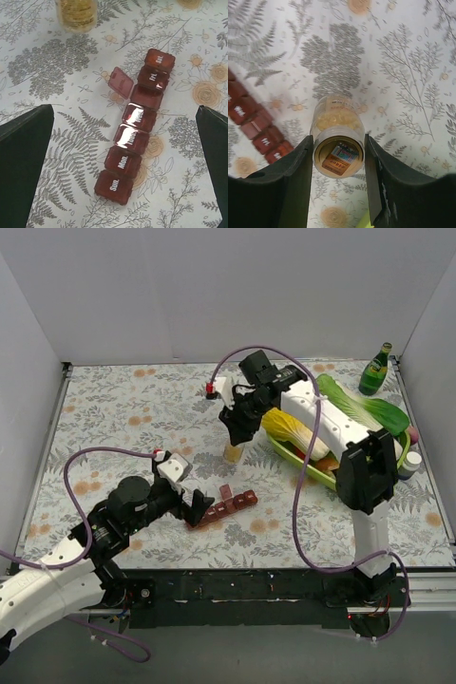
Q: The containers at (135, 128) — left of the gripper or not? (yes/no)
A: No
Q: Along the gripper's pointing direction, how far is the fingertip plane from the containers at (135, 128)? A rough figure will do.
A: 65 millimeters
